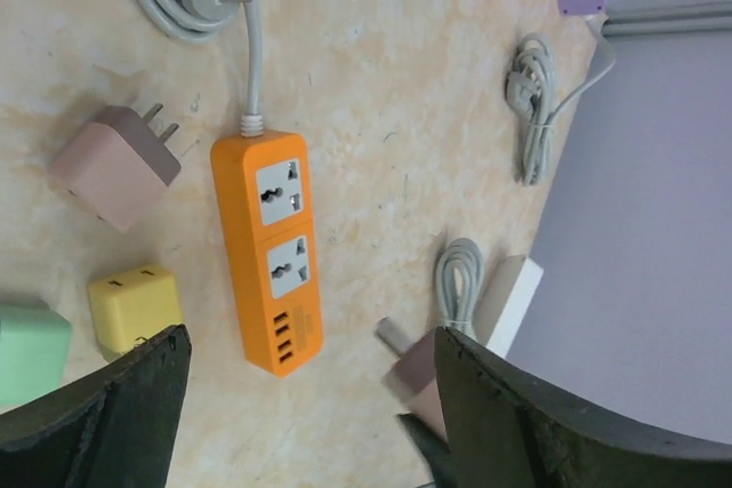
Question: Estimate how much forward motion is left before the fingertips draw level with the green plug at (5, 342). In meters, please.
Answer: around 0.029 meters

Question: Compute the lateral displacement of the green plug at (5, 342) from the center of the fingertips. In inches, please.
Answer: left 5.0 inches

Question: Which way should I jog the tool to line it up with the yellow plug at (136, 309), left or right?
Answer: left

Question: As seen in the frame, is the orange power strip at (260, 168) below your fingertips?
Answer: no

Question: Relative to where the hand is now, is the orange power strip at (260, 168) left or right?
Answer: left

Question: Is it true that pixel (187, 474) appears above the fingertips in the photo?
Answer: no

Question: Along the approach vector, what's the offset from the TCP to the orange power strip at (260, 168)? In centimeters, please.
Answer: around 14.1 centimeters

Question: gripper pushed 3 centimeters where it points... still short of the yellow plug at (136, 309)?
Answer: yes

